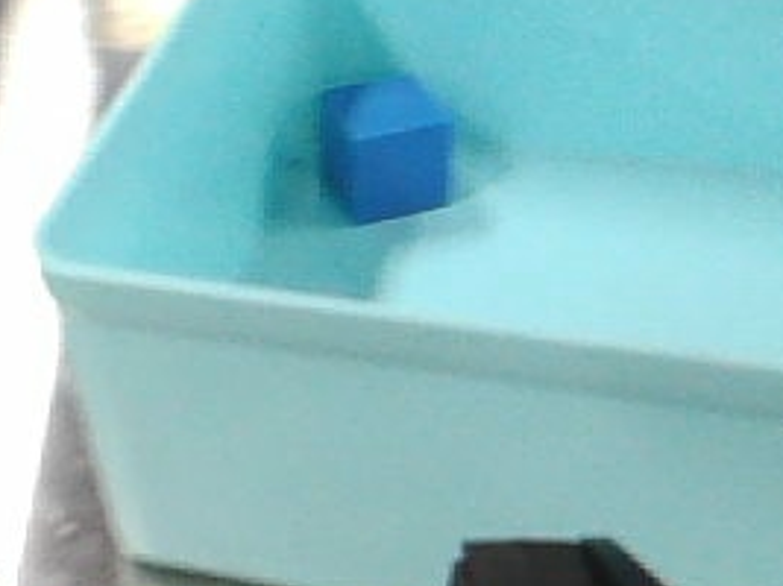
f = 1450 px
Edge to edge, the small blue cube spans 4.2 centimeters.
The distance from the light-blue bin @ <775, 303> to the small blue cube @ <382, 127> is 13.1 centimeters.
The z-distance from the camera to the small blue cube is 47.1 centimeters.
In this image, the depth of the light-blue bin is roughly 44.0 centimeters.
